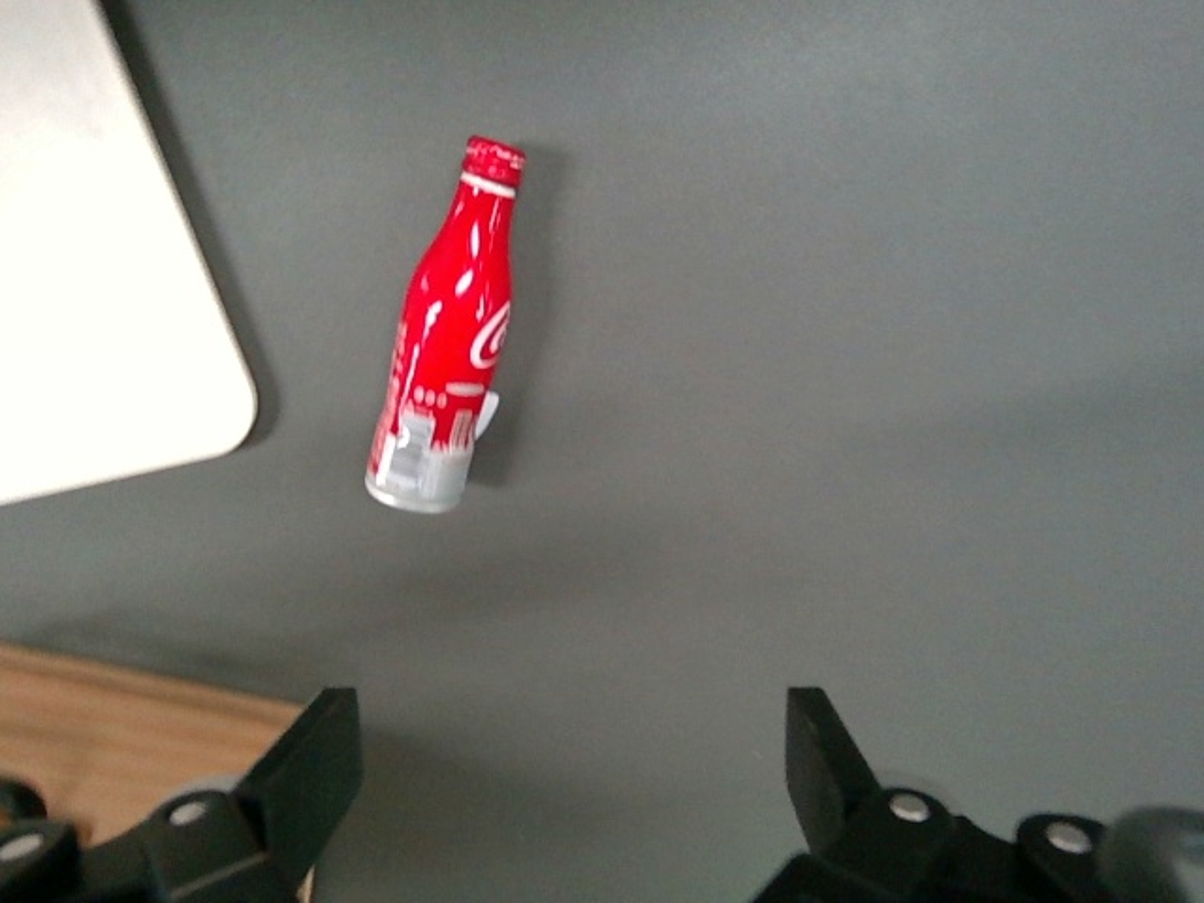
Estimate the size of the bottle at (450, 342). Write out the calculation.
Actual span ≈ 18.2 cm
Opposite edges: (414, 511), (495, 142)
Span in pixels = √((495 - 414)² + (511 - 142)²) = 378 px
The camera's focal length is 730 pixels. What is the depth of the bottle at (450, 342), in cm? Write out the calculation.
Distance from the camera = focal length × actual span / span in pixels = 730 × 18.2 / 378 = 35.1 cm
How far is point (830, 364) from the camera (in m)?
0.391
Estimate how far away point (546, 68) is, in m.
0.351
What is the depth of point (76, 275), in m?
0.388
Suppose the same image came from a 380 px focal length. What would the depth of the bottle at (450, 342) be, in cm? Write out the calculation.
Distance from the camera = focal length × actual span / span in pixels = 380 × 18.2 / 378 = 18.3 cm
